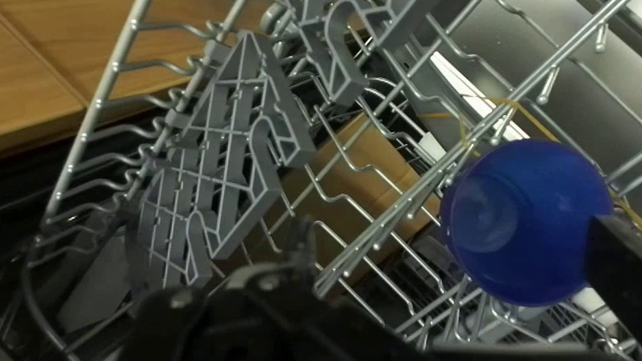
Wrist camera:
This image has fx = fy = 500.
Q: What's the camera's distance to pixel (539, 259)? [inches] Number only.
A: 8.9
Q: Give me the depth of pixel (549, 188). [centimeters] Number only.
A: 22.2
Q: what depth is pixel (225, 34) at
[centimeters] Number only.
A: 25.0
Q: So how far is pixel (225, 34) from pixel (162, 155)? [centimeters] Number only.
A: 9.6
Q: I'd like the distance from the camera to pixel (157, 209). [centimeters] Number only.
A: 30.9
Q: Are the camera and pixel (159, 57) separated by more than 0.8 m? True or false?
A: false
